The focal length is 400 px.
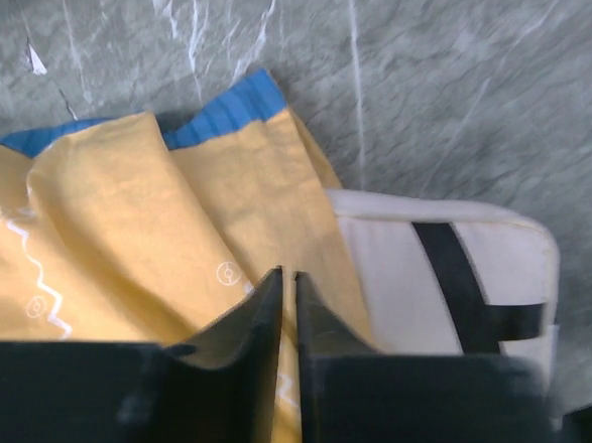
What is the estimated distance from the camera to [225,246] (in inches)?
7.06

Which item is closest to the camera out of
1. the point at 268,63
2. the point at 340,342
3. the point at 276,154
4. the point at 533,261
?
the point at 340,342

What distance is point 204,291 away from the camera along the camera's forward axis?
0.592 ft

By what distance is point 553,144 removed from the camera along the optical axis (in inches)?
10.19

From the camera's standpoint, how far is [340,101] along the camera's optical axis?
262 mm

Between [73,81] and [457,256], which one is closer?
[457,256]

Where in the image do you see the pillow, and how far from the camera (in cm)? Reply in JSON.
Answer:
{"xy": [438, 280], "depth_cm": 17.2}

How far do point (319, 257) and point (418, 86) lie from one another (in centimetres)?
14.9

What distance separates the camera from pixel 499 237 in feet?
0.564

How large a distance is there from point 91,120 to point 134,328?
0.151 m

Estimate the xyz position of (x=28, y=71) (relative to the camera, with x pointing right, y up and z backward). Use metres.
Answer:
(-0.181, 0.101, -0.272)

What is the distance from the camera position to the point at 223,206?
0.617 ft

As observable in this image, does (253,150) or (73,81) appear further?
(73,81)

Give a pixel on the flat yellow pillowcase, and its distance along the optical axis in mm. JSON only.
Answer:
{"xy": [136, 219], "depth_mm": 188}

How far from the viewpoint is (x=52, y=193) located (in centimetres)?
19.9

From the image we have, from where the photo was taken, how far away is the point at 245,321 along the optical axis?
94mm

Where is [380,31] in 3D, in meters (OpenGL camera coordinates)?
(0.054, 0.121, -0.252)

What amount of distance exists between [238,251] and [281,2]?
0.555ft

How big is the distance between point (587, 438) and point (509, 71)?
0.210 metres
